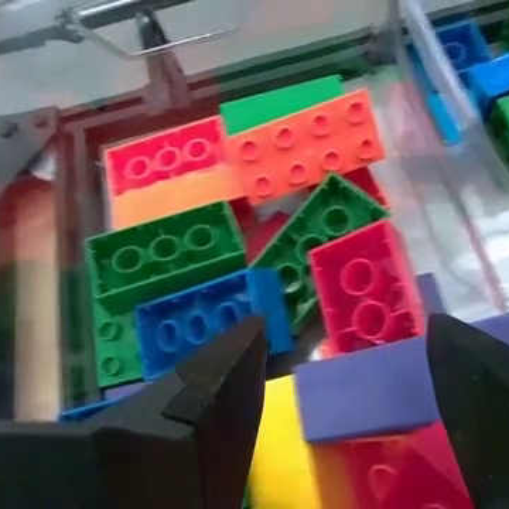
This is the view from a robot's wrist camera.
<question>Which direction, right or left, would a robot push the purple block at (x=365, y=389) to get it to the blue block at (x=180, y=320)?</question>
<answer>Left</answer>
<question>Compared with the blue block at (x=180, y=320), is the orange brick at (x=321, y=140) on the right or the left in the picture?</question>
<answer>Right</answer>
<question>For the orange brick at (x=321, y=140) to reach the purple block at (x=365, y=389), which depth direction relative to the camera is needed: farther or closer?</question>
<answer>Closer</answer>
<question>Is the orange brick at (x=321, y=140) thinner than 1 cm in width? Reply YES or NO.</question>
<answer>NO</answer>
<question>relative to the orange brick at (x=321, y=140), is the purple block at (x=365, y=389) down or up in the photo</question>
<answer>Down</answer>
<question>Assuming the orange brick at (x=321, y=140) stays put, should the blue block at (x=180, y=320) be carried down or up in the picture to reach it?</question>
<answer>Up</answer>
